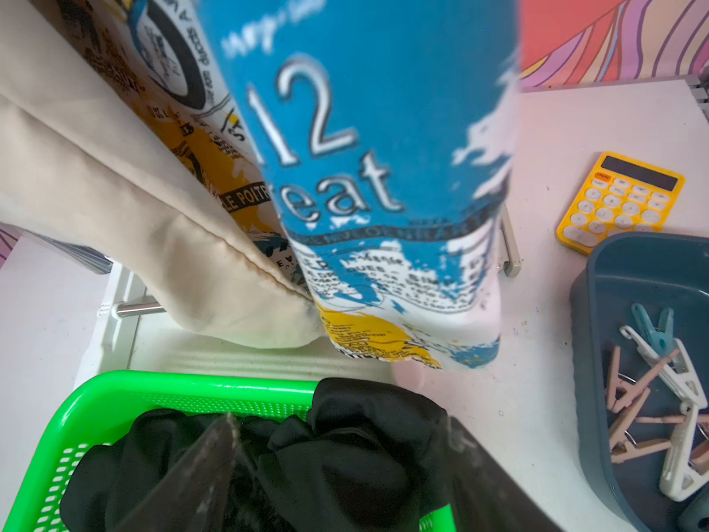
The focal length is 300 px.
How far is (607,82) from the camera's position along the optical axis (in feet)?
1.640

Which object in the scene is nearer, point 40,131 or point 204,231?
point 40,131

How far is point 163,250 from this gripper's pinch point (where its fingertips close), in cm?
13.0

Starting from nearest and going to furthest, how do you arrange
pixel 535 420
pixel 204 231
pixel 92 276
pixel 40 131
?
pixel 40 131
pixel 204 231
pixel 535 420
pixel 92 276

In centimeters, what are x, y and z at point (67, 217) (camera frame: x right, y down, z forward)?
(-13.5, -2.1, 13.0)

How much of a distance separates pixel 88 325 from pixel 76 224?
412 mm

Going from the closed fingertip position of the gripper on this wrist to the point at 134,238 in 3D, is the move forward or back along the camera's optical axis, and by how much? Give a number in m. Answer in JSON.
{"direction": "forward", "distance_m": 0.049}

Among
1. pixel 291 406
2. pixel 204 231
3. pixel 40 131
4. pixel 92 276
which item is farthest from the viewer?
pixel 92 276

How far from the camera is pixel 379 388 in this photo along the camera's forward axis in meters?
0.240

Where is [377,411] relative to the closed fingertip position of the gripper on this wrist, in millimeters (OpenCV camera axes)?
(23, 54, 137)

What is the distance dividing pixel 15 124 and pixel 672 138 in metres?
0.653

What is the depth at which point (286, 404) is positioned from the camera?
27.8 cm

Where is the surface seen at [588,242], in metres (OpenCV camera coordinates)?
(0.274, -0.026, 0.372)

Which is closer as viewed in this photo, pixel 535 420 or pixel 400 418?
pixel 400 418

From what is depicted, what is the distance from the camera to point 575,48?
0.479 metres

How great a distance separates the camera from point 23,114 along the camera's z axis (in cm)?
10.5

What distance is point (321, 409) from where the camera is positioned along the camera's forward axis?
9.58 inches

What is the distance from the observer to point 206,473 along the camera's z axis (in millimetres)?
70

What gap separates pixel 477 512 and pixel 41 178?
193mm

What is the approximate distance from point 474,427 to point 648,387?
16.7cm

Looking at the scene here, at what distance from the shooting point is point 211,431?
0.268 ft

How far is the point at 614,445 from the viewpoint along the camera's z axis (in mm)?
294

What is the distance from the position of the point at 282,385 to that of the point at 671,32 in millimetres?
679

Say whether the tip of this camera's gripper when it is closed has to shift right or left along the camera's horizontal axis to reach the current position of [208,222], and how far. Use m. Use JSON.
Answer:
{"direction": "left", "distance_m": 0.075}

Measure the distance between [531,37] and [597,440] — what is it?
50.5 cm

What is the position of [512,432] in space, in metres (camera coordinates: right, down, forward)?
(0.157, 0.155, 0.310)

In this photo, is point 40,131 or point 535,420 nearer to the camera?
point 40,131
